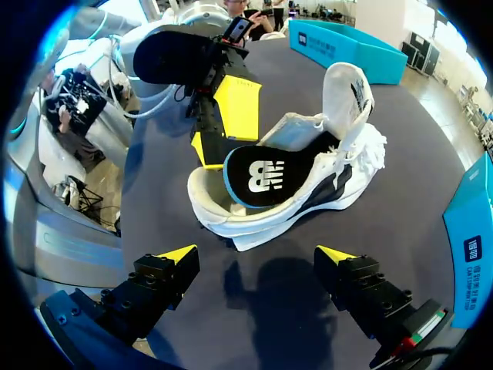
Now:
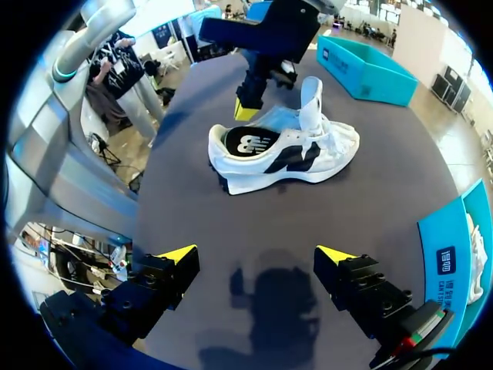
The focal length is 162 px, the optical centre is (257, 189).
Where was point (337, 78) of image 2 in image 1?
[323, 64]
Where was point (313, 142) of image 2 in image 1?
[347, 164]
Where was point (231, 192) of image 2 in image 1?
[240, 249]
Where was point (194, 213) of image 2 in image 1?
[198, 283]
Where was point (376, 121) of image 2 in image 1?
[380, 108]
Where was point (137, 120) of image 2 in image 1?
[109, 152]
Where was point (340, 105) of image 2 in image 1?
hidden
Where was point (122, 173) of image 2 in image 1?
[107, 211]
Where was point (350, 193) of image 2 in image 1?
[383, 208]
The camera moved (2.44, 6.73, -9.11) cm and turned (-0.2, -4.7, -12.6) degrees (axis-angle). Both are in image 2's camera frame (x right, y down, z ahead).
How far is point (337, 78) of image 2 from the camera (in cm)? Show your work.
In image 1: (323, 64)
Lens distortion: too large to triangulate
Depth by eye ≈ 44.2 cm
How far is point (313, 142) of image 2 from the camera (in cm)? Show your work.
In image 1: (347, 164)
Lens distortion: too large to triangulate
Depth by eye ≈ 23.9 cm
